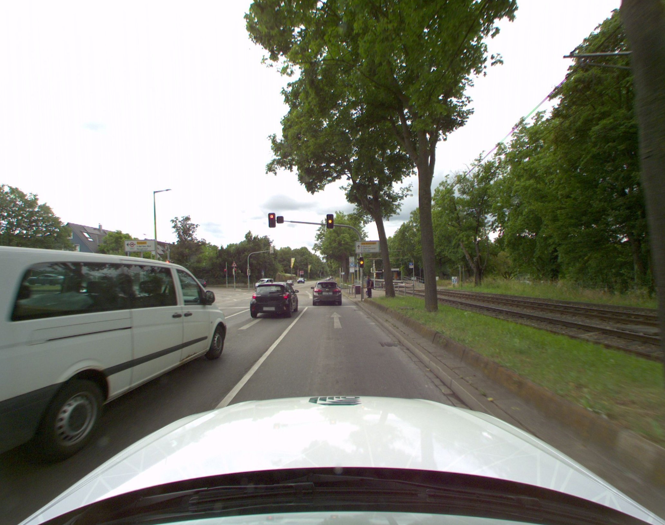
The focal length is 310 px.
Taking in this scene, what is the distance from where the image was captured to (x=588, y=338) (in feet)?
18.2

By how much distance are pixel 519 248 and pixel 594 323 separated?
25.9m

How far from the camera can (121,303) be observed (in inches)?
139

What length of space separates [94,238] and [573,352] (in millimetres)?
78770

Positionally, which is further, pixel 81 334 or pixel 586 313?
pixel 586 313

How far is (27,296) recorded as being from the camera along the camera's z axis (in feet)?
7.80

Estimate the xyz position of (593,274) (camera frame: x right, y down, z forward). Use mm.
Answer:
(19179, 912, 23097)

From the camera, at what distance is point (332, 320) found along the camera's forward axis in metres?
11.4

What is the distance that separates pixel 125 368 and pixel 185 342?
1345 mm

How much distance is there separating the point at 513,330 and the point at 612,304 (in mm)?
10692

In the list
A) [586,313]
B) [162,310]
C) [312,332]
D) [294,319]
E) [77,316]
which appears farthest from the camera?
[586,313]

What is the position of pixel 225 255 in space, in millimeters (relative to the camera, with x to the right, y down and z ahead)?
(-19204, -1200, 55737)

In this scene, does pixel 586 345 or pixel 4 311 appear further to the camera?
pixel 586 345

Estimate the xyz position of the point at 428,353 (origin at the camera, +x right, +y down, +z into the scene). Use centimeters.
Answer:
(178, 167, 574)

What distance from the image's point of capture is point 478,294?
2573 cm

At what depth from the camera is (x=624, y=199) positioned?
14679 millimetres

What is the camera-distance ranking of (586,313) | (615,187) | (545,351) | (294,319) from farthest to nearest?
(615,187) > (586,313) > (294,319) > (545,351)

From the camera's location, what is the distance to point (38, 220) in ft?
120

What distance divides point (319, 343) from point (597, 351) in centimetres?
517

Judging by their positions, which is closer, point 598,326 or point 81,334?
point 81,334

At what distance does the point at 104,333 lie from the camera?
312 cm

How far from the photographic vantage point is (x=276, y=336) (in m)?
8.51

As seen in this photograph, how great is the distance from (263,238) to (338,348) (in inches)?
2551
